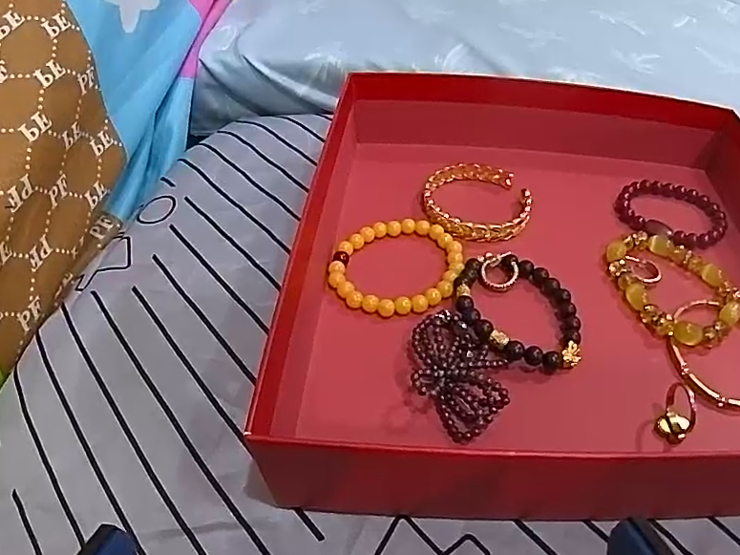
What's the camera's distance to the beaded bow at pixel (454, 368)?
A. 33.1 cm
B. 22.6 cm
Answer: B
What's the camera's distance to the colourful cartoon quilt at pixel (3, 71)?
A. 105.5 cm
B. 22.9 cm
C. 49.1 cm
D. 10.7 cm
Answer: B
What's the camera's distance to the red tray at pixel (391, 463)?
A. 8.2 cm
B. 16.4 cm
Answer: B
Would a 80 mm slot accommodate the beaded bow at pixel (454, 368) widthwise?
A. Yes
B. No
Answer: A
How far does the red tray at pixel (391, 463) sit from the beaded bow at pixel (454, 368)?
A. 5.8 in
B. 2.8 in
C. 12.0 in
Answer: B
